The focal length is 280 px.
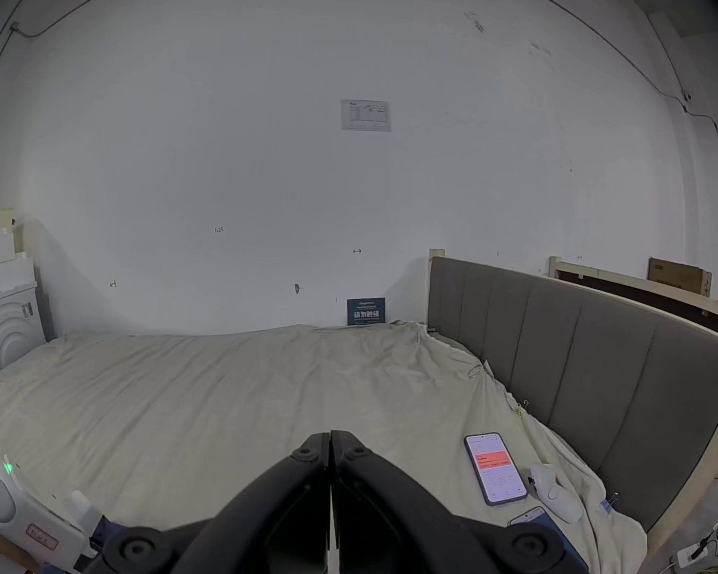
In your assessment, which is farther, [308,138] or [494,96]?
[494,96]

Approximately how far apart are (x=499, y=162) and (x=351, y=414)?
4.523 ft

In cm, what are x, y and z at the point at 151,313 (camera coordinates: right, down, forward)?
(-100.0, 10.9, 108.8)

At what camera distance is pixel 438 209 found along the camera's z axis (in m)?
1.245

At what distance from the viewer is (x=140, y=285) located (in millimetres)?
1059

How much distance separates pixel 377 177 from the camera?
3.864 feet

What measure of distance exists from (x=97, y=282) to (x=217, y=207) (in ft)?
2.608

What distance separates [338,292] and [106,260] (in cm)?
119.9

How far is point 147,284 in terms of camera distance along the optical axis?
1066 mm

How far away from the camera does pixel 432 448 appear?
449 millimetres

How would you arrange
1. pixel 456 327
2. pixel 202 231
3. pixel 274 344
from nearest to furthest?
pixel 456 327 → pixel 274 344 → pixel 202 231

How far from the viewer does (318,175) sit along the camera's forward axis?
1.135 m

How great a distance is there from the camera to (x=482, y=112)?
1.195 meters

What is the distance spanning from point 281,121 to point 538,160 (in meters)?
1.367

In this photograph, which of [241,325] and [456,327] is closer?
[456,327]

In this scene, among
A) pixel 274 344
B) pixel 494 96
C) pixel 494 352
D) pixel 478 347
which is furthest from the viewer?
pixel 494 96

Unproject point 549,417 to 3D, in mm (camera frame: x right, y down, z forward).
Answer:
(393, 249, 434)

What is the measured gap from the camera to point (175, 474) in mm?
341

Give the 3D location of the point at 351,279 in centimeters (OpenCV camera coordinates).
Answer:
(-3.4, -3.3, 123.3)

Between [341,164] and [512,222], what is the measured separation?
912 mm

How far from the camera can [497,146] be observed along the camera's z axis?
4.057 ft

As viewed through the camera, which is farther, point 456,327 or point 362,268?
point 362,268

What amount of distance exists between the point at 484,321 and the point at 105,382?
1.165 metres
